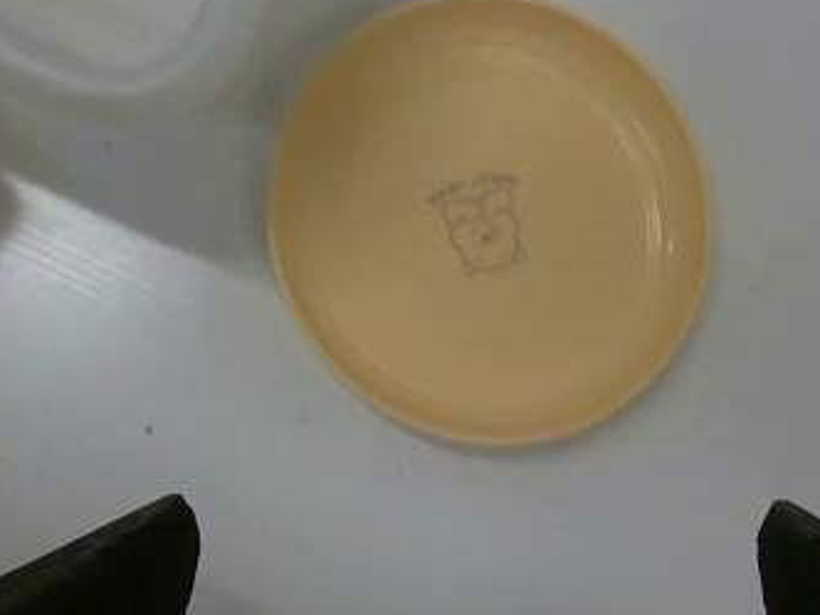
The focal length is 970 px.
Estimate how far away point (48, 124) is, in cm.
39.8
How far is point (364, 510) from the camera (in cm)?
42.7
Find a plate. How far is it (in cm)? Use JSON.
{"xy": [487, 223], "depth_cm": 43.9}
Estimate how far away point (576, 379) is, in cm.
44.3
